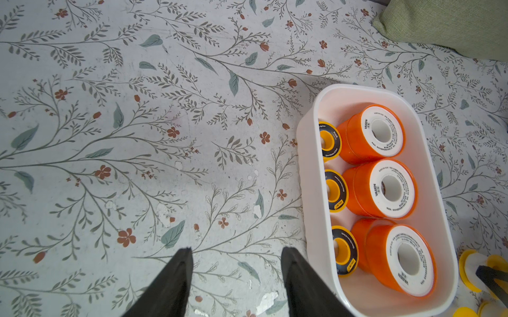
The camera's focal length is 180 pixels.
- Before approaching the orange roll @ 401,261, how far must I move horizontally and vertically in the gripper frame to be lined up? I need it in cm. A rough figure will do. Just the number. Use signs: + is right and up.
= 20, -12
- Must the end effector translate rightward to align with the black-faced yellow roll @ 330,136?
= yes
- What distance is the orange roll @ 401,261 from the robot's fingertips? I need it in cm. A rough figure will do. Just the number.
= 24
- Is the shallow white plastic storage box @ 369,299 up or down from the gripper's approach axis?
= down
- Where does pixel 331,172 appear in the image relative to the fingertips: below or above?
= above
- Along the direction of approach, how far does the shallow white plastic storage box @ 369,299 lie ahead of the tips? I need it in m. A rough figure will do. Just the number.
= 0.05
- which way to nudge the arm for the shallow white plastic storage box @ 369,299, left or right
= right
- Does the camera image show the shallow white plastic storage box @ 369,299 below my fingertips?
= yes
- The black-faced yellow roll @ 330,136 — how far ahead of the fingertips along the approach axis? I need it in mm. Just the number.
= 182
